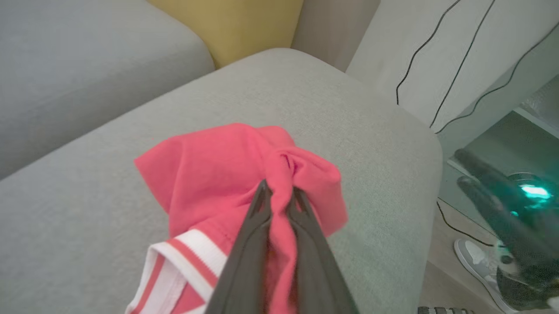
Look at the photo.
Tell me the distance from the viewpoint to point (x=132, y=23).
Depth: 0.520 meters.
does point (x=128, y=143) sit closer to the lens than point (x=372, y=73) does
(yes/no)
Yes
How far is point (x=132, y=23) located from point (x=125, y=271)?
roughly 0.606 meters
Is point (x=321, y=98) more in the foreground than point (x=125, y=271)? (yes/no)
No
